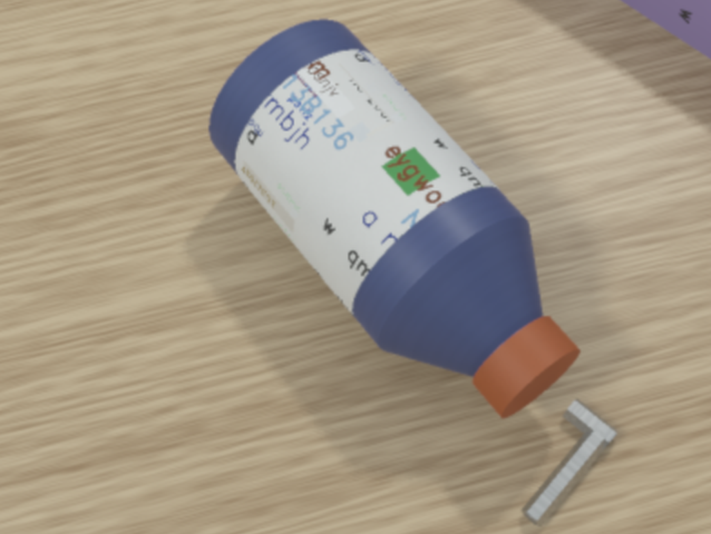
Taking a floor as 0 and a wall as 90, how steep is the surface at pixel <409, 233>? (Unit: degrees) 15°
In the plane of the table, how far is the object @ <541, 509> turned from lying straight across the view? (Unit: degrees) 48°
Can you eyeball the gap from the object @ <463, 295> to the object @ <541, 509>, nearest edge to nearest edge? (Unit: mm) 11 mm
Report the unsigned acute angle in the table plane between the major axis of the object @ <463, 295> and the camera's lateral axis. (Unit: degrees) 53°
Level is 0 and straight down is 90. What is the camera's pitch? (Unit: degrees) 66°
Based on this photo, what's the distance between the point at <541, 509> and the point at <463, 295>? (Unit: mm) 72 mm
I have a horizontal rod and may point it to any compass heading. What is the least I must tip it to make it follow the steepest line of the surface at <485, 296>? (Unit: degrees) 33°
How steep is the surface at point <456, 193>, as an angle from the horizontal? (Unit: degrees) 22°
